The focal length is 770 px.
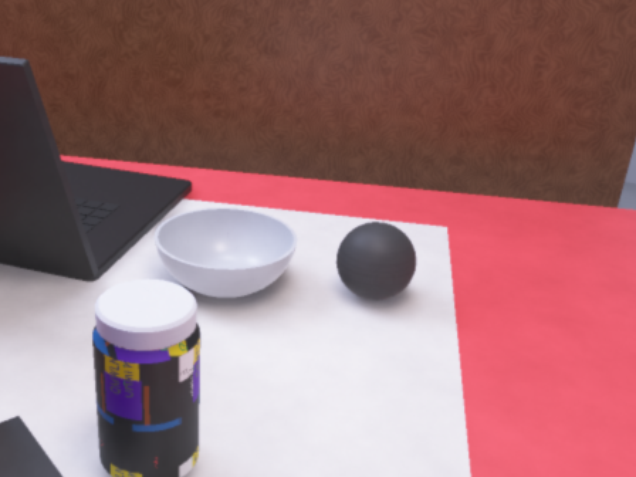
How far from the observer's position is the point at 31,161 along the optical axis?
56.6cm

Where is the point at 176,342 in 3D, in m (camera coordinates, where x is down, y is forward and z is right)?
(0.056, 0.412, -0.076)

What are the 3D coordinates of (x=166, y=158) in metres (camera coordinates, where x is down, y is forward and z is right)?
(-0.111, 1.052, -0.207)

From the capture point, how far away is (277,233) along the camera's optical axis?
2.305 feet

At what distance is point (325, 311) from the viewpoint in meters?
0.653

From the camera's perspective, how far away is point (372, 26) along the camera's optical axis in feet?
3.136

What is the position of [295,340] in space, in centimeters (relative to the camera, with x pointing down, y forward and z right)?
(8.0, 61.0, -1.7)

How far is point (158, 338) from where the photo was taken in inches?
15.88

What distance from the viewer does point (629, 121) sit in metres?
0.978

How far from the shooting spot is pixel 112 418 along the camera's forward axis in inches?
16.73

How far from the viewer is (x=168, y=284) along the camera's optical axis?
44.3cm

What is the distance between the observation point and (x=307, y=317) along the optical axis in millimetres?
642

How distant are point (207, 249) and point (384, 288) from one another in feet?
0.560
